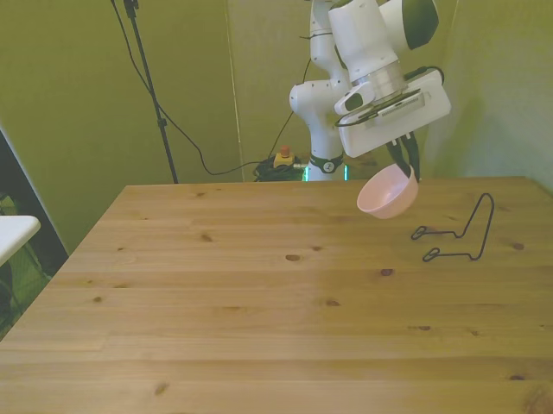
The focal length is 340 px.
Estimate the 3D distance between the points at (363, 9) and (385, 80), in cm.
11.5
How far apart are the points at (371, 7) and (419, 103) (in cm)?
17.7
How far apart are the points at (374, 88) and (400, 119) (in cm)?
7.9
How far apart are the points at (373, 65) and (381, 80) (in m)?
0.03
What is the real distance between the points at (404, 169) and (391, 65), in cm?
18.7
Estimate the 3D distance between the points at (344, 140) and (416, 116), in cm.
13.3
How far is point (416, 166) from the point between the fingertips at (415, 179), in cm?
3.1
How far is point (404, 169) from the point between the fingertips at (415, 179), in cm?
3.6
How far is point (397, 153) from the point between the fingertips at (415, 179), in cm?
6.9
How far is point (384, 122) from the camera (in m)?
0.61
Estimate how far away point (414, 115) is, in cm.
60.5
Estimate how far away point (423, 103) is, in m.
0.60
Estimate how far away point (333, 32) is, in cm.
57.3
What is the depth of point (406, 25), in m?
0.59
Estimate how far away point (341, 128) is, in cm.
61.0
